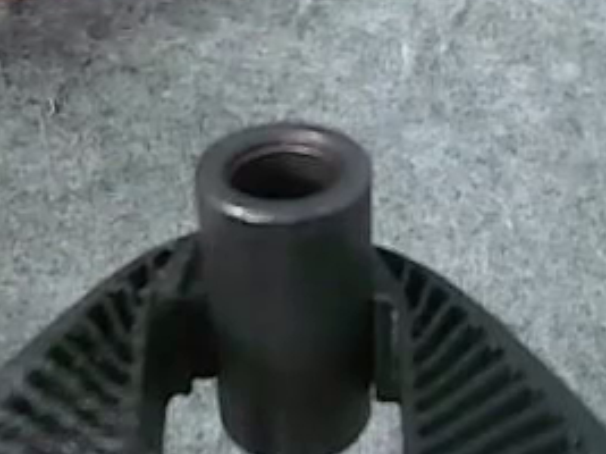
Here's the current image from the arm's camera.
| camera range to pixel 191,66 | 29.2 cm |
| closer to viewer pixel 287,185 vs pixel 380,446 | pixel 287,185 |
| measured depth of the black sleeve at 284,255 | 11.2 cm |
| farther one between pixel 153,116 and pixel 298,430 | pixel 153,116 |
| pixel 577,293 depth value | 26.0 cm |
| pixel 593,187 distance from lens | 26.7 cm |
